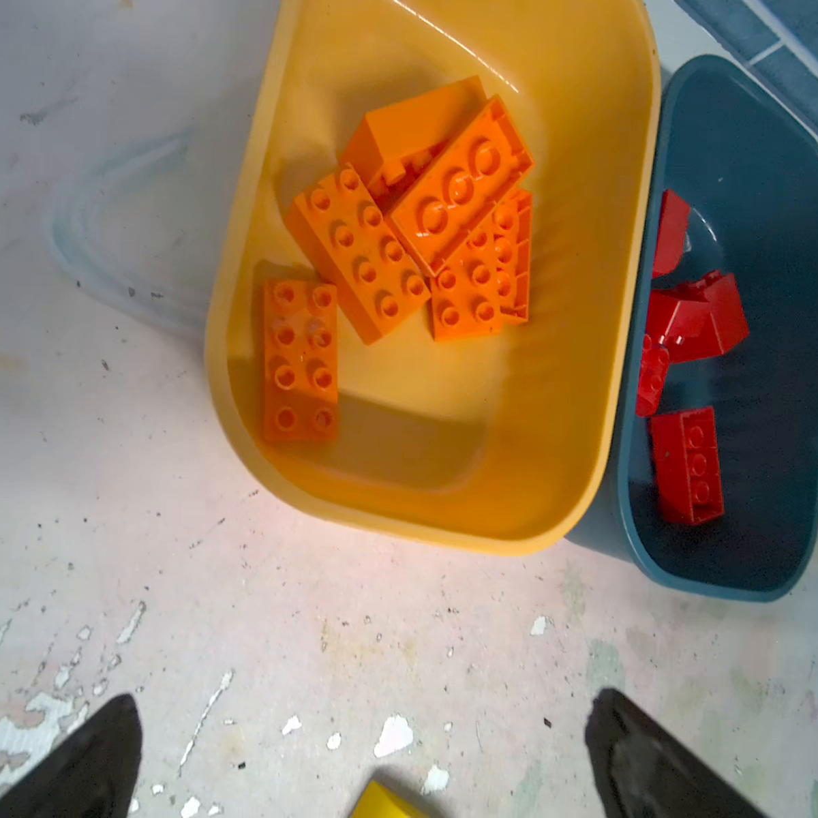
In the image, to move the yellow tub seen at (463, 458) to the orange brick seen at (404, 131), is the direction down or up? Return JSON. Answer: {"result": "up"}
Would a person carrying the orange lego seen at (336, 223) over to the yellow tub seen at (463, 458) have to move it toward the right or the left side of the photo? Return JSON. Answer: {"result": "right"}
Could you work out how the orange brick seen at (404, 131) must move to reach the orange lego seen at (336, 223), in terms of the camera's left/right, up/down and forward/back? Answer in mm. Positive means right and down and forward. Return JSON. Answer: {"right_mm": -29, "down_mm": 36, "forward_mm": 0}
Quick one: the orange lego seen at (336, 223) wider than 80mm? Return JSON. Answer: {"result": false}
